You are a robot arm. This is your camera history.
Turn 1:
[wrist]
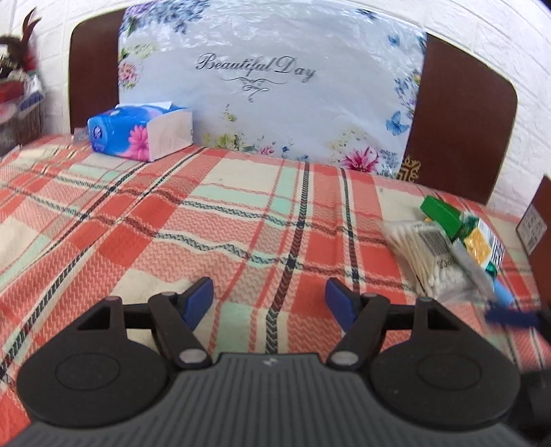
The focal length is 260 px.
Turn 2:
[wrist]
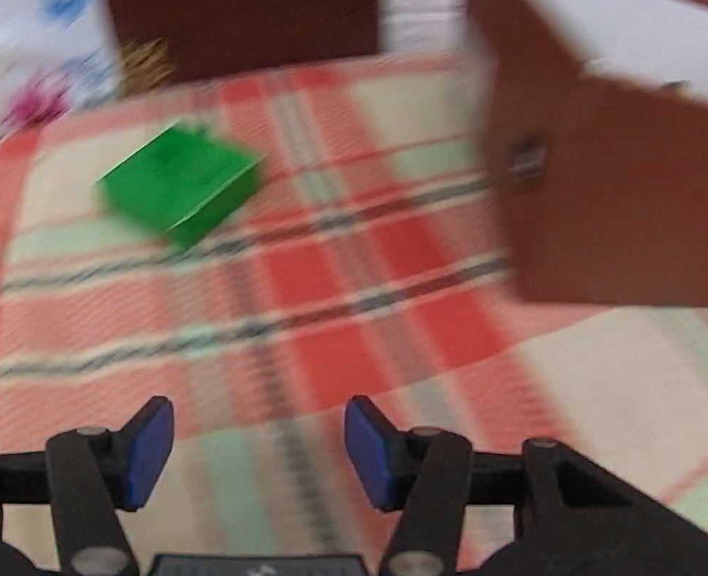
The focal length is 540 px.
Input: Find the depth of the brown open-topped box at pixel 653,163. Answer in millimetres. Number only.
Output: 155
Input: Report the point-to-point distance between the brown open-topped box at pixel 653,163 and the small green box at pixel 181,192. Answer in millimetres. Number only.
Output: 195
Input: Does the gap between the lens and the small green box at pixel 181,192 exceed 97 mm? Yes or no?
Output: Yes
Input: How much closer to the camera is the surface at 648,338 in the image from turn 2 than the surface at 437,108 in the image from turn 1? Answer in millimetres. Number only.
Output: 86
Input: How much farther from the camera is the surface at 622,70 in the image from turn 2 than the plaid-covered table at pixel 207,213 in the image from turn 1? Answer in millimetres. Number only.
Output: 89
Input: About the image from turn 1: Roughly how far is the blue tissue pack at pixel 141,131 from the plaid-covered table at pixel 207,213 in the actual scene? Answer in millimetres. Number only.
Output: 154
